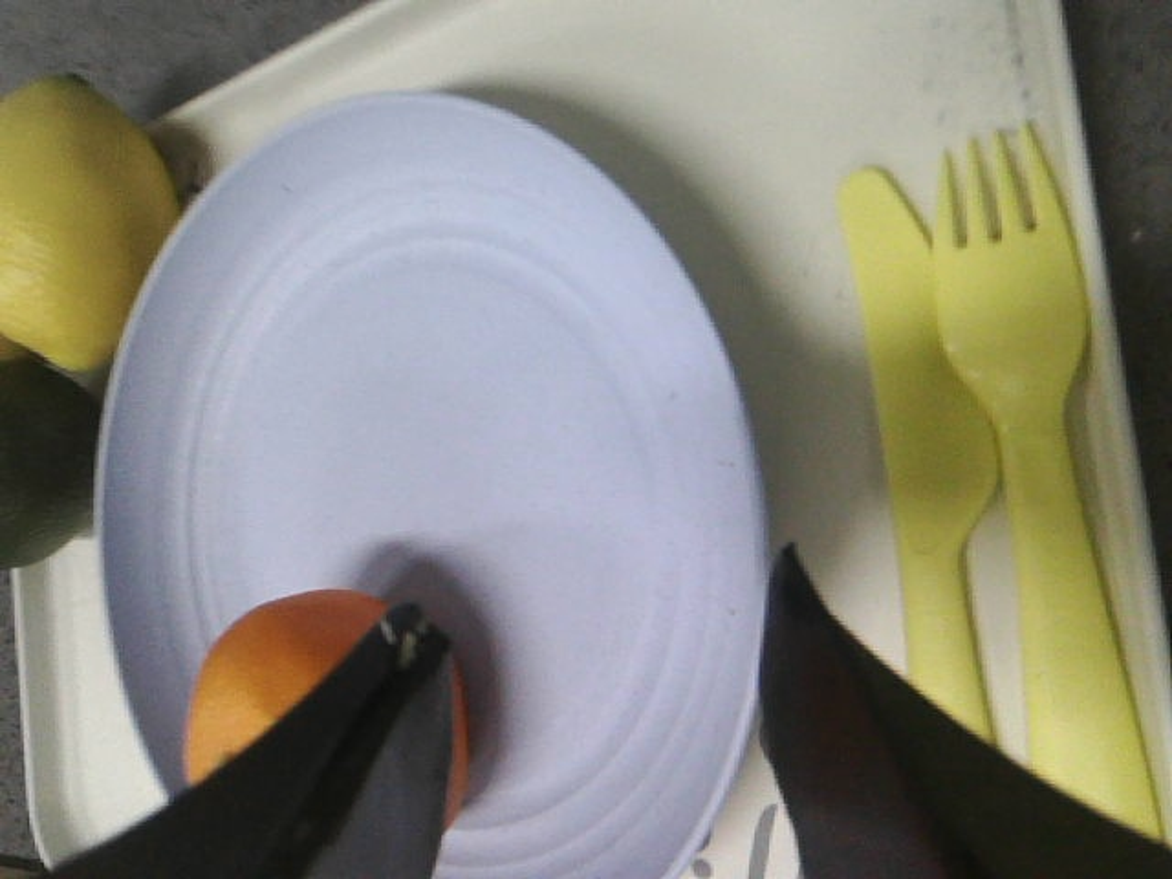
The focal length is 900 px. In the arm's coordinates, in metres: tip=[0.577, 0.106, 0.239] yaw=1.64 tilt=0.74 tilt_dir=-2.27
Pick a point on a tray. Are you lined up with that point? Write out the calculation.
Tray: at (729, 114)
Where the gripper would land, going straight down: (844, 609)
Offset right in the image ≈ -0.015 m
Offset up in the image ≈ 0.112 m
Image right, in the arm's axes = (cos(yaw), sin(yaw)) = (cos(1.64), sin(1.64)) = (-0.069, 0.998)
Image up, in the arm's axes = (-sin(yaw), cos(yaw)) = (-0.998, -0.069)
Move = offset right × image right + offset up × image up = -0.015 × (-0.069, 0.998) + 0.112 × (-0.998, -0.069) = (-0.111, -0.023) m
Target = tip + move = (0.577, 0.106) + (-0.111, -0.023) = (0.466, 0.083) m
Distance to move = √((-0.111)² + (-0.023)²) = 0.113 m
Lined up (within 0.02 m)? 0.113 ≥ 0.02, so no
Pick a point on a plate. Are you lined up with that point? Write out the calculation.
Plate: at (412, 343)
Where the gripper would land, going straight down: (844, 609)
Offset right in the image ≈ -0.115 m
Offset up in the image ≈ 0.072 m
Image right, in the arm's axes = (cos(yaw), sin(yaw)) = (cos(1.64), sin(1.64)) = (-0.069, 0.998)
Image up, in the arm's axes = (-sin(yaw), cos(yaw)) = (-0.998, -0.069)
Move = offset right × image right + offset up × image up = -0.115 × (-0.069, 0.998) + 0.072 × (-0.998, -0.069) = (-0.064, -0.120) m
Target = tip + move = (0.577, 0.106) + (-0.064, -0.120) = (0.513, -0.014) m
Distance to move = √((-0.064)² + (-0.120)²) = 0.136 m
Lined up (within 0.02 m)? 0.136 ≥ 0.02, so no
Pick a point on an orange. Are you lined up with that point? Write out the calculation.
Orange: at (275, 654)
Where the gripper would land, going straight down: (844, 609)
Offset right in the image ≈ -0.111 m
Offset up in the image ≈ -0.008 m
Image right, in the arm's axes = (cos(yaw), sin(yaw)) = (cos(1.64), sin(1.64)) = (-0.069, 0.998)
Image up, in the arm's axes = (-sin(yaw), cos(yaw)) = (-0.998, -0.069)
Move = offset right × image right + offset up × image up = -0.111 × (-0.069, 0.998) + (-0.008) × (-0.998, -0.069) = (0.016, -0.110) m
Target = tip + move = (0.577, 0.106) + (0.016, -0.110) = (0.593, -0.004) m
Distance to move = √(0.016² + (-0.110)²) = 0.111 m
Lined up (within 0.02 m)? 0.111 ≥ 0.02, so no
